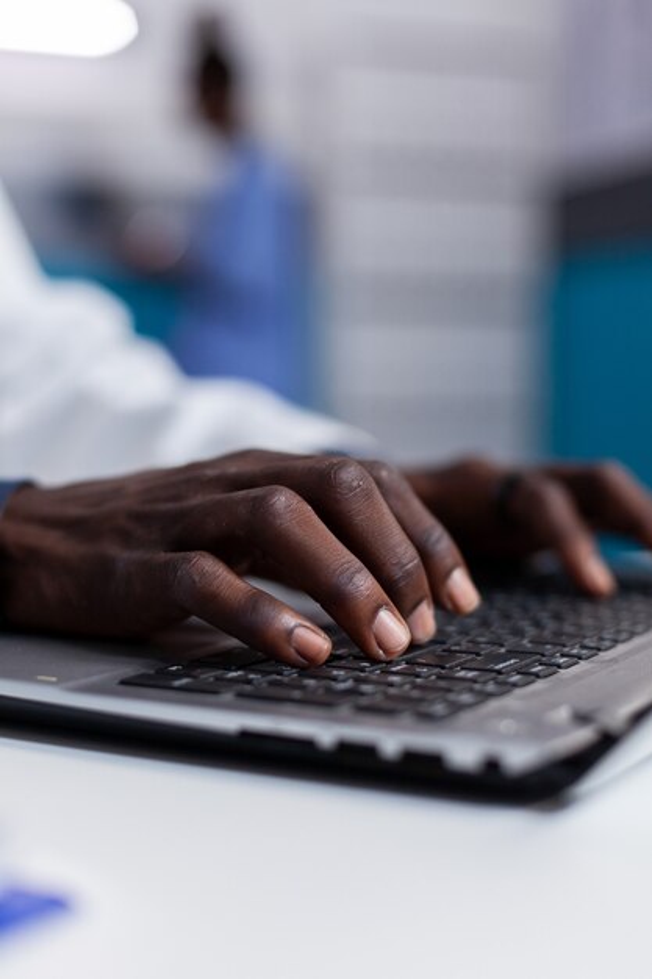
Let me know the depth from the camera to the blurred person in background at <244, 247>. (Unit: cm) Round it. The z-distance from the camera to the blurred person in background at <244, 247> is 425 centimetres.
